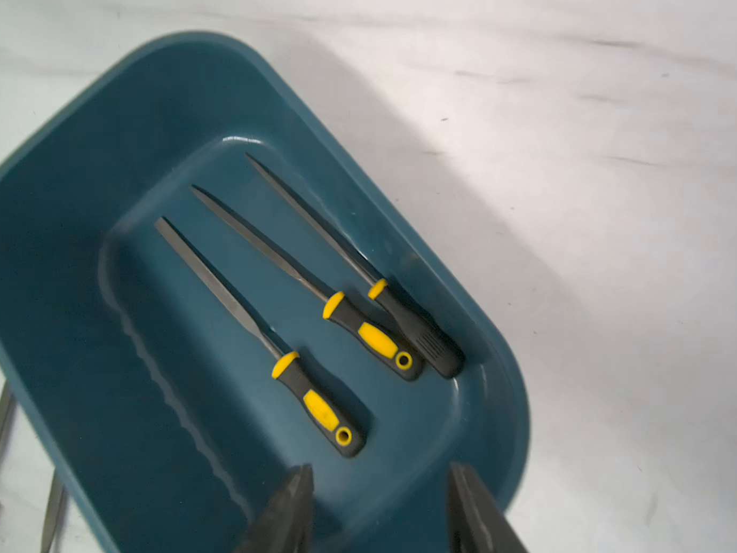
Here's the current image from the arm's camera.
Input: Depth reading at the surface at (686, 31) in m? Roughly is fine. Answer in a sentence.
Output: I'd estimate 0.21 m.
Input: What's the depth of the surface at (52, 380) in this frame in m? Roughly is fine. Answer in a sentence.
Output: It's 0.17 m away.
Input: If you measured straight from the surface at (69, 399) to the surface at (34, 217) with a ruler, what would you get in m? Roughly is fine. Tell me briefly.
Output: ~0.09 m
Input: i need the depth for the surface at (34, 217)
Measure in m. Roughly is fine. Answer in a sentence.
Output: It's roughly 0.20 m from the lens.
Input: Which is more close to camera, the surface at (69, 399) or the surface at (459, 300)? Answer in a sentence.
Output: The closer one is the surface at (459, 300).
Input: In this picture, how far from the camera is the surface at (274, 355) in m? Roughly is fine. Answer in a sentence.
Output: It's roughly 0.21 m from the lens.
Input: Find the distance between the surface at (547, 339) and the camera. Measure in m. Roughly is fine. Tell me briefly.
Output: 0.19 m or so.
